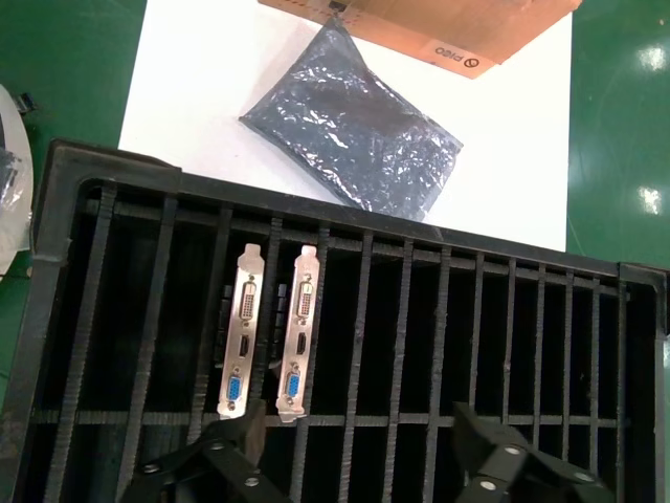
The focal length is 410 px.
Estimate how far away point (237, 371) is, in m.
0.277
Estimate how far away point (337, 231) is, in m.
0.328
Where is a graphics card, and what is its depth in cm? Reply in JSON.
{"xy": [295, 335], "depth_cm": 29.8}
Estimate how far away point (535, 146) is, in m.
0.594
